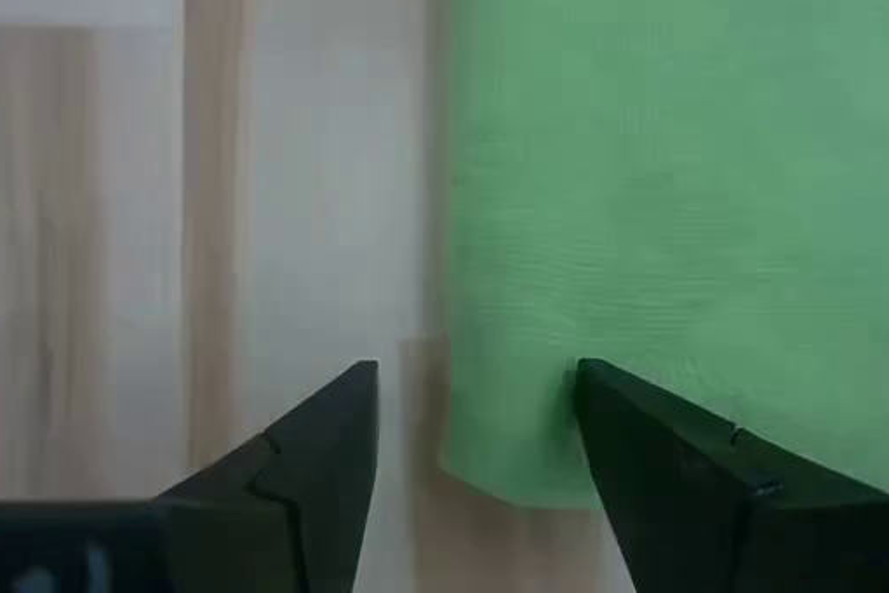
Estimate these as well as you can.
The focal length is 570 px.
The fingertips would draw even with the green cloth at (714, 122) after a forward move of 4.0 cm.
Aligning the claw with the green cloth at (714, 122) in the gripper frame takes 5.7 cm right and 4.5 cm up.
